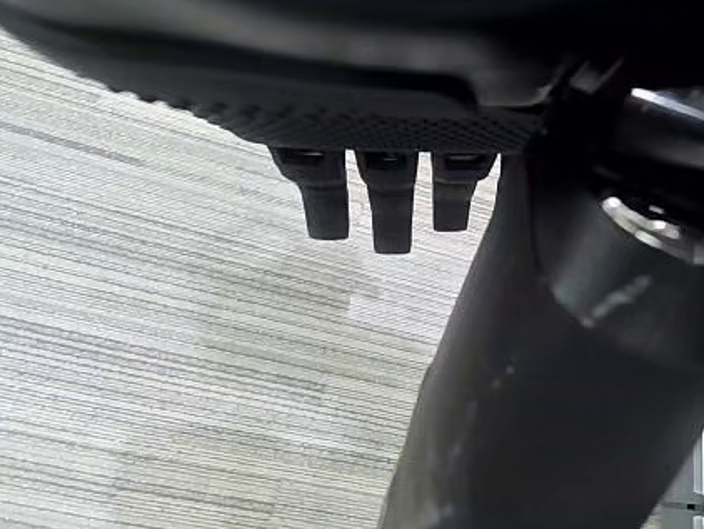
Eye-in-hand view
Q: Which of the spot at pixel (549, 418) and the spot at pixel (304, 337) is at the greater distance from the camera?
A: spot at pixel (304, 337)
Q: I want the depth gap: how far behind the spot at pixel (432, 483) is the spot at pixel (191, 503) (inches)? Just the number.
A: 19.2
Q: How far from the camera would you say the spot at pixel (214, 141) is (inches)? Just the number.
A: 26.7
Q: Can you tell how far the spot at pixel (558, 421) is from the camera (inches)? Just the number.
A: 2.3
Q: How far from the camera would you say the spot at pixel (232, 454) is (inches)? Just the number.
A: 22.7
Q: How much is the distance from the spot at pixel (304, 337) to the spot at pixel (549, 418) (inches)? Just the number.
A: 22.5
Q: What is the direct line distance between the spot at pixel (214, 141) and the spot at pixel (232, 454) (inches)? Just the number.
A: 14.7
